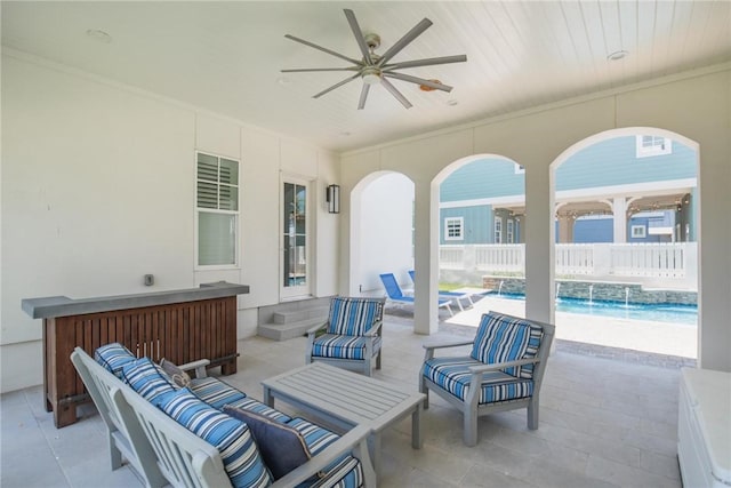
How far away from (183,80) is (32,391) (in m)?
3.74

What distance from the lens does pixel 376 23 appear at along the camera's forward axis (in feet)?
9.96

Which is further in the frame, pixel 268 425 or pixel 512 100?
pixel 512 100

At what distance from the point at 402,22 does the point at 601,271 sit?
10219 millimetres

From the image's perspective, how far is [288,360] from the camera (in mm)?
4629

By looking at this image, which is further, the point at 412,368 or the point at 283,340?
the point at 283,340

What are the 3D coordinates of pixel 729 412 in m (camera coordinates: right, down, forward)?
(1.72, 0.79, 1.65)

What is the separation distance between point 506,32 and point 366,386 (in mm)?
3350

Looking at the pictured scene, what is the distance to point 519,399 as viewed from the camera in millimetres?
2836

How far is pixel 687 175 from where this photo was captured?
346 inches

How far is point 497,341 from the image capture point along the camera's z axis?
320 centimetres

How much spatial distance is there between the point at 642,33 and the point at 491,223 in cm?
965

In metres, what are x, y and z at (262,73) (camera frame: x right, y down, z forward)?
(-1.18, -1.94, 3.98)

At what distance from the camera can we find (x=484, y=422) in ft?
9.98

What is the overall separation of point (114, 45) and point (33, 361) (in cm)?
343

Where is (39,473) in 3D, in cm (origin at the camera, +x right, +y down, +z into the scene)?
(-216, 152, 232)

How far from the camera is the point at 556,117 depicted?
4.79m

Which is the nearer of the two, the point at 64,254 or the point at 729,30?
the point at 729,30

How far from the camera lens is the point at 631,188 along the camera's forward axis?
9.54m

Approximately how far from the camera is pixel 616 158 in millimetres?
9789

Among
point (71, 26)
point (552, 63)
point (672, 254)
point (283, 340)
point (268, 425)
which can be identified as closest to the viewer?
point (268, 425)

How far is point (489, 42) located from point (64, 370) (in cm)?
481

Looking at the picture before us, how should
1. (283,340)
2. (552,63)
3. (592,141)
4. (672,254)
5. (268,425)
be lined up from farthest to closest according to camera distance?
1. (672,254)
2. (283,340)
3. (592,141)
4. (552,63)
5. (268,425)
